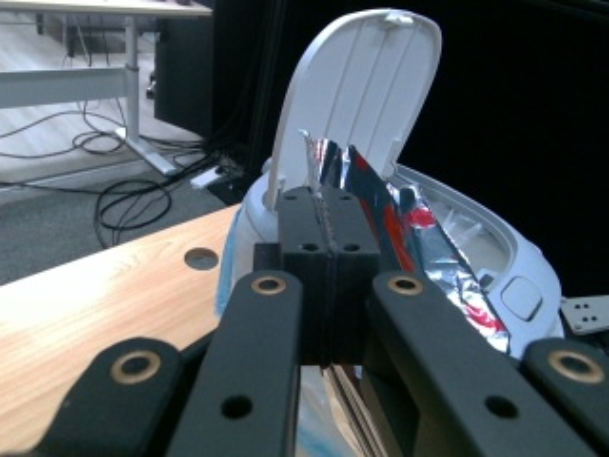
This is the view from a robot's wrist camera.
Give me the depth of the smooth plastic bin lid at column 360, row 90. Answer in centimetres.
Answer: roughly 27.5 cm
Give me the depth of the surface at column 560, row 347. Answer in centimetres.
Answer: roughly 6.5 cm
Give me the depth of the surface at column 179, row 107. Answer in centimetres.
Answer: roughly 200.3 cm
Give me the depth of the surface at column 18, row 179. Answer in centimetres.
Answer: roughly 161.9 cm
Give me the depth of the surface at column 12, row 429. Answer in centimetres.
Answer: roughly 35.2 cm
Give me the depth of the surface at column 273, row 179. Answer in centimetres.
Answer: roughly 24.9 cm
